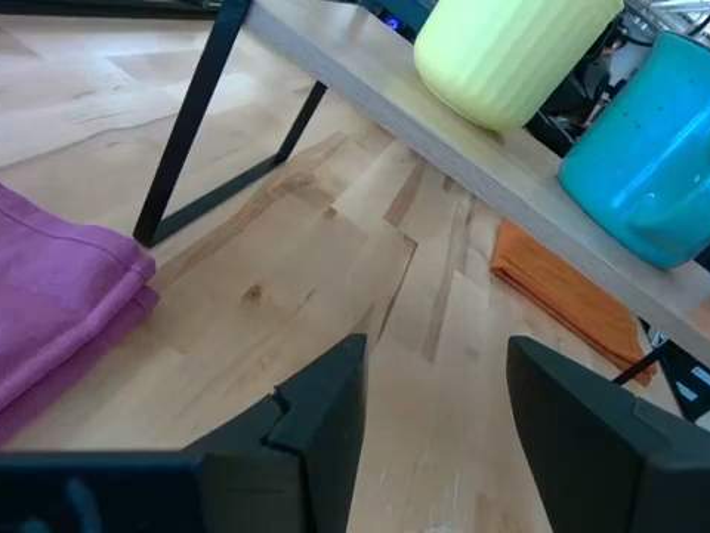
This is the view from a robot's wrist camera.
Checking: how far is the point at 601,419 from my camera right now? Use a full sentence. Seen from the camera, the point at 601,419 lies at a depth of 2.5 inches.
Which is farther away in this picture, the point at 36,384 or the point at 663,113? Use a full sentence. Seen from the camera, of the point at 36,384 and the point at 663,113 the further one is the point at 663,113.
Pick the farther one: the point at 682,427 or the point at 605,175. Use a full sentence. Comparing the point at 682,427 with the point at 605,175, the object at greater depth is the point at 605,175.
